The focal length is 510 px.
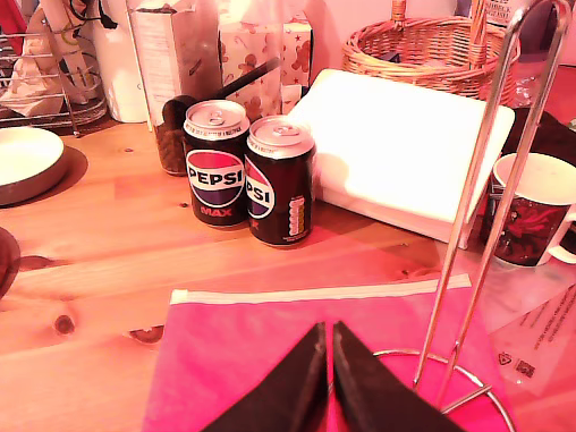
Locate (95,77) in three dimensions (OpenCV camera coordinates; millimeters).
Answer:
(-244, -176, 673)

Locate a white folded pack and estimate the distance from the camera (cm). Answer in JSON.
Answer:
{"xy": [399, 151], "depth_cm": 50.3}

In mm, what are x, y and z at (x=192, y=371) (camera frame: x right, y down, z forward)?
(-72, 117, 389)

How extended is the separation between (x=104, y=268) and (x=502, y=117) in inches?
16.15

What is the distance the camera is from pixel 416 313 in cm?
43.2

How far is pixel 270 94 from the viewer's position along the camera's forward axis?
1.946ft

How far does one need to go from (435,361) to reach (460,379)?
0.022m

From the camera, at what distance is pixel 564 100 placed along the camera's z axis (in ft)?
2.536

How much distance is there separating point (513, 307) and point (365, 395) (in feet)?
1.288

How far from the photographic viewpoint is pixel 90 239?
51.1 cm

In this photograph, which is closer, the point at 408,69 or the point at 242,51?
the point at 408,69

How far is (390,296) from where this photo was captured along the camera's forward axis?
1.468 ft

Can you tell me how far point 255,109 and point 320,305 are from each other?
0.266 m

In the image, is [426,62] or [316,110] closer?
[316,110]

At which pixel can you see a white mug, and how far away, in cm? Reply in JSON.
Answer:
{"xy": [535, 214], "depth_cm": 43.6}

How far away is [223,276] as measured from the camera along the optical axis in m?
0.470

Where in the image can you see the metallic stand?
[497,186]

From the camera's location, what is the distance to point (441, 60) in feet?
2.331

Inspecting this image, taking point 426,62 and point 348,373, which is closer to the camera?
point 348,373

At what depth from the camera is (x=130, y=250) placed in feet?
1.636

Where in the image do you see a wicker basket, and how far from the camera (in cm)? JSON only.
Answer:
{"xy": [430, 50], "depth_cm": 70.7}

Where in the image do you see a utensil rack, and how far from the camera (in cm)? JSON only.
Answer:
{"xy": [15, 60], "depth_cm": 61.8}
